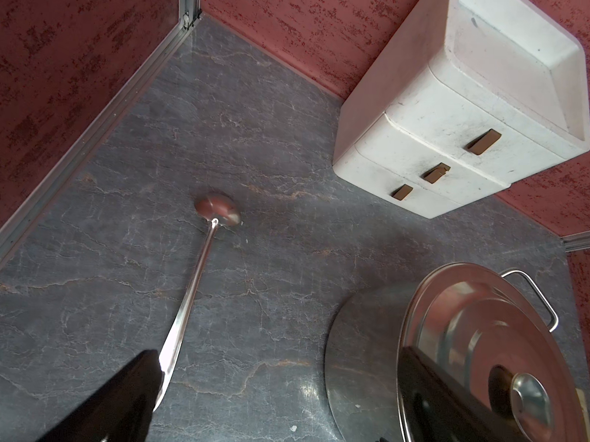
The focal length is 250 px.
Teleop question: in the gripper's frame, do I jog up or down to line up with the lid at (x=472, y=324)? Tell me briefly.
You'd move down.
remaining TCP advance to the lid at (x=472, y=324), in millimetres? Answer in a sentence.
For the fingertips to be even with the lid at (x=472, y=324), the arm must advance 127 millimetres.
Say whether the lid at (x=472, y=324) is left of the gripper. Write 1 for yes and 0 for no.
0
